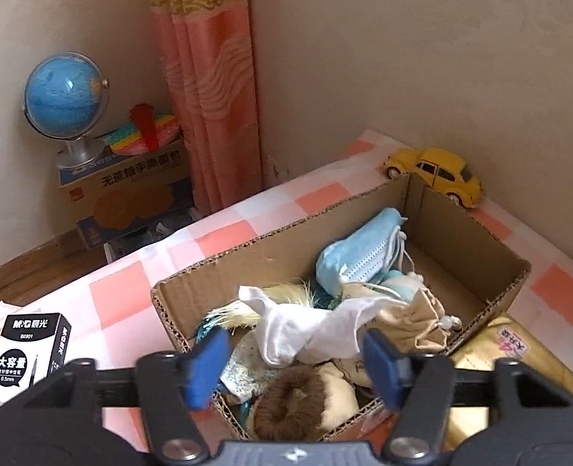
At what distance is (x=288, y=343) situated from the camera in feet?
0.705

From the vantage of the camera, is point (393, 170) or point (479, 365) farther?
point (393, 170)

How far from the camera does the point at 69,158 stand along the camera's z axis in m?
0.875

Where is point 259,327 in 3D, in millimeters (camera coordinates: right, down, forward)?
(-16, 56, 224)

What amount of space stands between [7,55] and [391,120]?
3.078 feet

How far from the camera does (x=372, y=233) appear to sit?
28.9 cm

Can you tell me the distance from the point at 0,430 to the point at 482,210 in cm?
43.0

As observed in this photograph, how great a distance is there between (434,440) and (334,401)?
5.64 inches

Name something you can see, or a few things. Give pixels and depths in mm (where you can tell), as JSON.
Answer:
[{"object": "rumpled blue mask", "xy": [356, 254], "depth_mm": 282}, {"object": "cardboard box", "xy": [501, 295]}, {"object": "twisted white cloth", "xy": [310, 326], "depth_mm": 212}, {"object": "gold package", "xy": [544, 363]}, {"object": "beige drawstring pouch", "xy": [419, 321], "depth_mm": 201}, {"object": "brown scrunchie", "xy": [294, 402], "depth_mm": 194}]

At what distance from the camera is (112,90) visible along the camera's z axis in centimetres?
95.3

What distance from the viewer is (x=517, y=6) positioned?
0.886 feet

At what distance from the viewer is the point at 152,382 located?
8.5cm

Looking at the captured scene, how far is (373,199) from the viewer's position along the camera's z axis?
0.993ft

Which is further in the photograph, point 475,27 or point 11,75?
point 11,75

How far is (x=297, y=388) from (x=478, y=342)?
0.108 m

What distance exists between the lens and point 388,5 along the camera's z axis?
40.6cm

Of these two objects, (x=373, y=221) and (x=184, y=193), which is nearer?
(x=373, y=221)

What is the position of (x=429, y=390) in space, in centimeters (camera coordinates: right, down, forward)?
(3.3, 3.6, 8.0)
